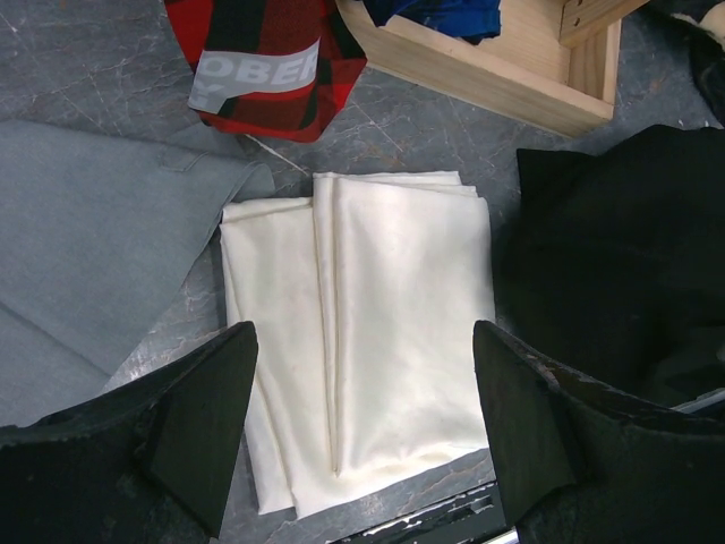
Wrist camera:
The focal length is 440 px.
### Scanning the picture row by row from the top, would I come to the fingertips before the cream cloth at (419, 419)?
yes

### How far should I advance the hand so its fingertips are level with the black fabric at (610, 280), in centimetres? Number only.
16.0

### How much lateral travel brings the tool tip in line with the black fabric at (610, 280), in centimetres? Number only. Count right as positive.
+21.7

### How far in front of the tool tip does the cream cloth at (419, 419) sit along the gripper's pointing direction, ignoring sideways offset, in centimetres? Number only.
5.5

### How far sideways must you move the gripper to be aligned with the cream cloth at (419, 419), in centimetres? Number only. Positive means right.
+4.3

